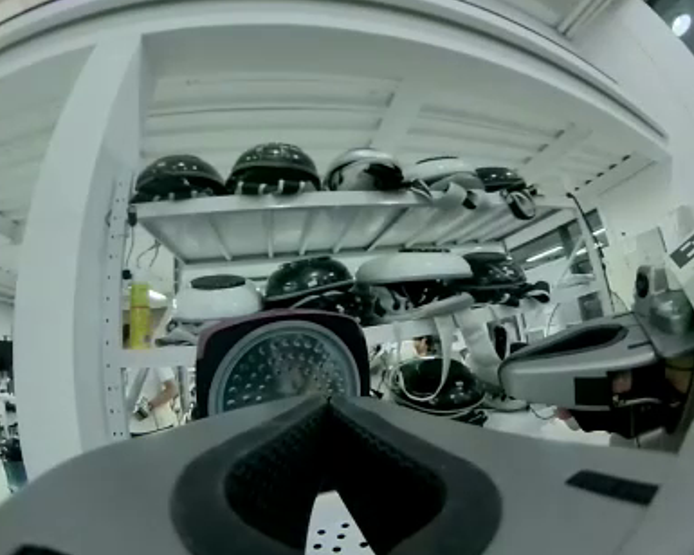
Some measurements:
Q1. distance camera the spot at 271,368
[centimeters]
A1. 36.9

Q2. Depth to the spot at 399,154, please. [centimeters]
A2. 224.7

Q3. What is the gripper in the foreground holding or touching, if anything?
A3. Its tip seems to be at a dark-framed object with a round, dimpled face, though it isn't clear whether it is gripping it.

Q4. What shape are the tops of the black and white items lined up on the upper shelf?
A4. They are rounded, like domes.

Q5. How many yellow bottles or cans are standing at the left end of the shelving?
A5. Just one

